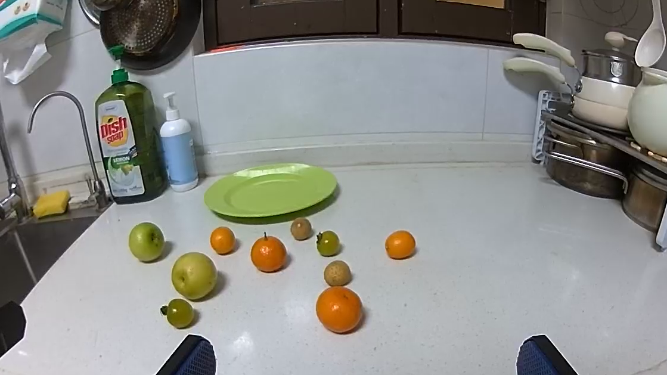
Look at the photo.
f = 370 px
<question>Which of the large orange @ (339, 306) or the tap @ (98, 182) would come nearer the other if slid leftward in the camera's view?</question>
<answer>the large orange</answer>
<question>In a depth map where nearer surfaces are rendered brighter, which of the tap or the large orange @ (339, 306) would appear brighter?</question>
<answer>the large orange</answer>
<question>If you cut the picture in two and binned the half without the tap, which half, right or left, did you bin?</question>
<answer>right</answer>
